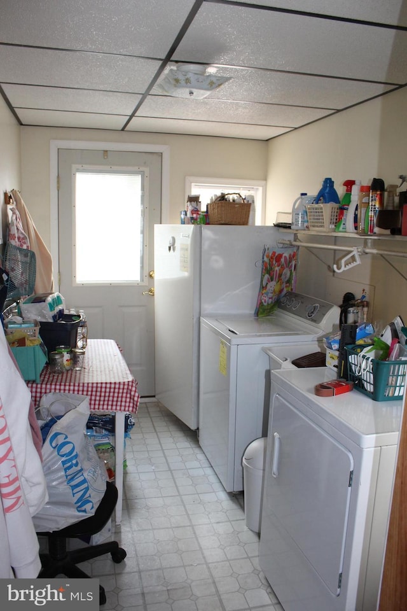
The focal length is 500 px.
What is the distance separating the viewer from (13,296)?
2902 mm

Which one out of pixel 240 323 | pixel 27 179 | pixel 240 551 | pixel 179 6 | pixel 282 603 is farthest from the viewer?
pixel 27 179

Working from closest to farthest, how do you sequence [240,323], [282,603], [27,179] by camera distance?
[282,603] < [240,323] < [27,179]

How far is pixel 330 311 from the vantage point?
2863 mm

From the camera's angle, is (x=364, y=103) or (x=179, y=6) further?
(x=364, y=103)

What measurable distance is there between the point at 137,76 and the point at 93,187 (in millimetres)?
1680

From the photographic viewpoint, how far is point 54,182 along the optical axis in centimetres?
397

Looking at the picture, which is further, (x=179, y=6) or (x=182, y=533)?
(x=182, y=533)

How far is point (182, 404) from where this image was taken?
362 centimetres

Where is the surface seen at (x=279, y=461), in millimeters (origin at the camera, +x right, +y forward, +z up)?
(309, 2047, -635)

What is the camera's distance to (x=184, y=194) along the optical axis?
4.19 meters

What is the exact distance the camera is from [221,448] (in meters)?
2.97

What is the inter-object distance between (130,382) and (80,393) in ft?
0.79

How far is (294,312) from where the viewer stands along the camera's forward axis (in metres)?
3.16

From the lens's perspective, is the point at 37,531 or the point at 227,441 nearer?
the point at 37,531

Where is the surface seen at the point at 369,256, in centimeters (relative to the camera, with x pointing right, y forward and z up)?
(94, 285, 28)

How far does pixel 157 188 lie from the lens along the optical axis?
4172mm

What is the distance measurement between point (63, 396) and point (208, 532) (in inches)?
41.8

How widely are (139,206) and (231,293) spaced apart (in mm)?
1320

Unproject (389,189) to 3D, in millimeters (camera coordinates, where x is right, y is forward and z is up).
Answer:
(890, 2408, 552)

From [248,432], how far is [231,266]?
1.09 m

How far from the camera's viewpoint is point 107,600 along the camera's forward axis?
2.11 metres

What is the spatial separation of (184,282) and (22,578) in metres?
2.32
